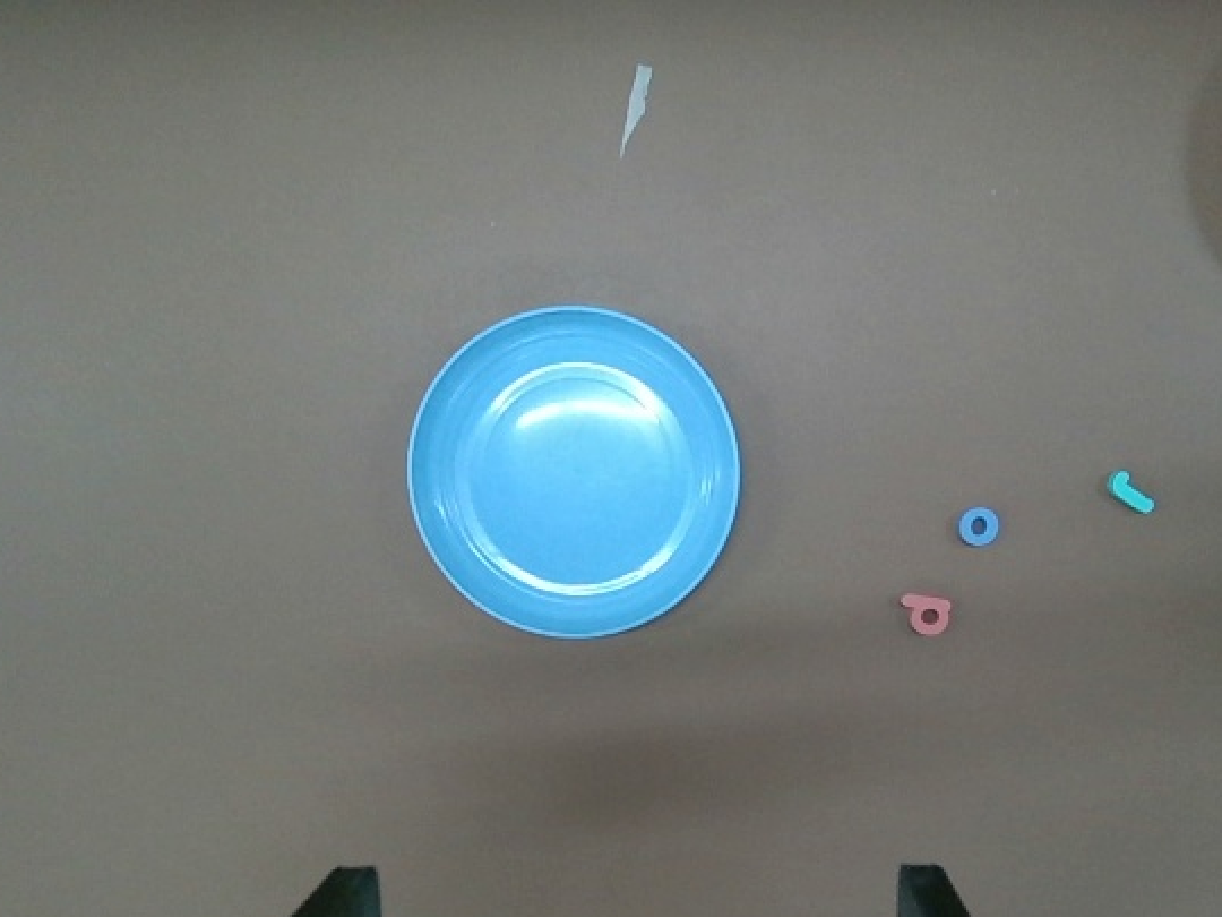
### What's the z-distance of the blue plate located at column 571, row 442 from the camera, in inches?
21.2 in

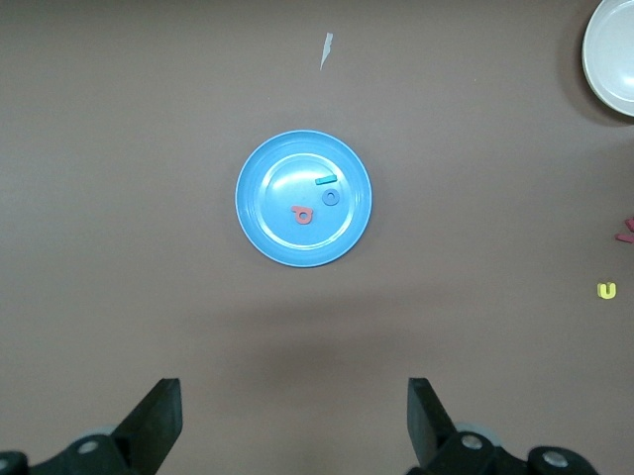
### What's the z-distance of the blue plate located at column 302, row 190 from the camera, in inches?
22.6 in

